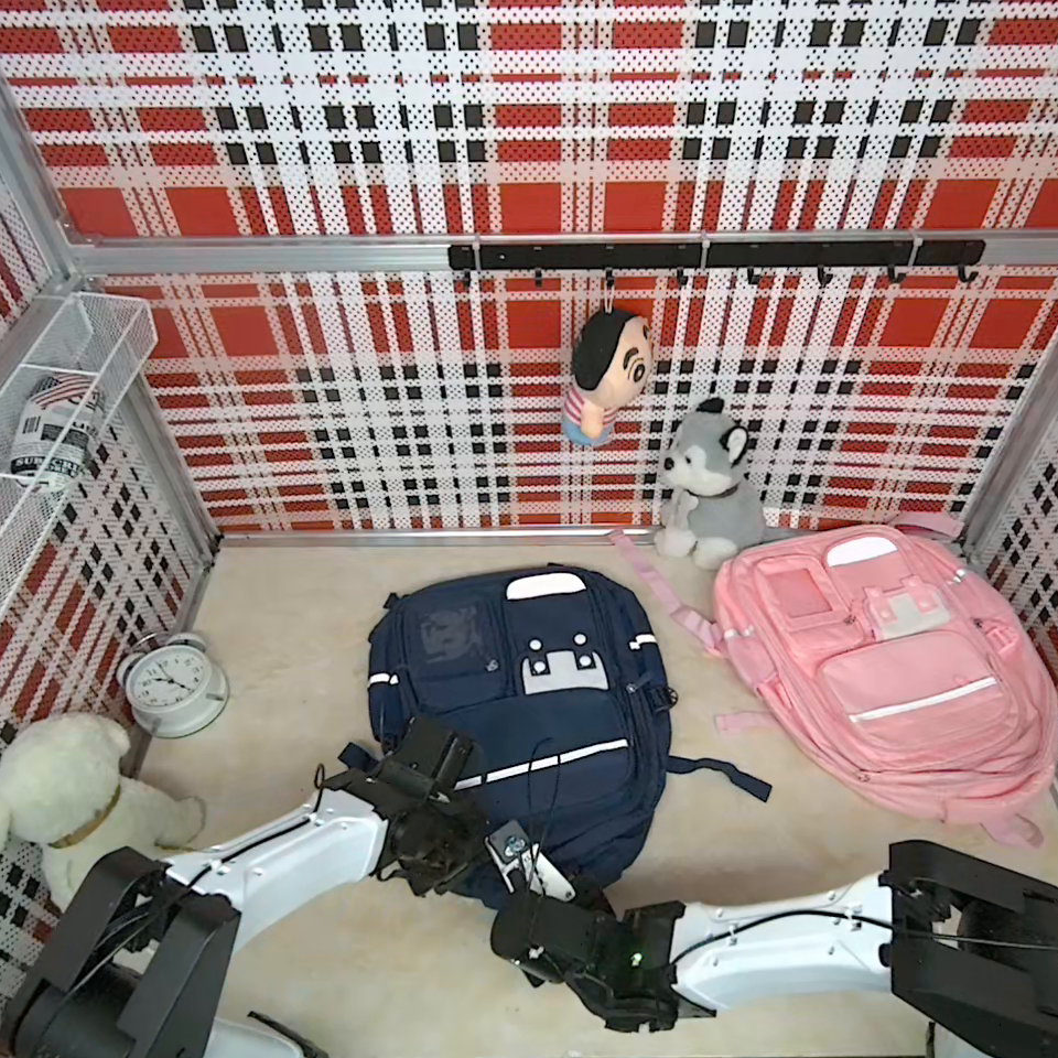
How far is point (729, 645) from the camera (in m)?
1.049
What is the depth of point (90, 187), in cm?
87.2
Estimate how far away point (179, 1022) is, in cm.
43.5
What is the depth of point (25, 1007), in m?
0.442
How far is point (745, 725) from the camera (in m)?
1.028
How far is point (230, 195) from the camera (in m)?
0.880
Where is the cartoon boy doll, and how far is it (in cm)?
(612, 348), 91.8 cm
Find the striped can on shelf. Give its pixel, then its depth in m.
(58, 427), 0.761 m
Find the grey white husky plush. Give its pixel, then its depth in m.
(711, 506), 1.128 m
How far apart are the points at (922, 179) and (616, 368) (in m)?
0.384
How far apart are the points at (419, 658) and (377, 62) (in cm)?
64.3
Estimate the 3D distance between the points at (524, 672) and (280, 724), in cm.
31.4
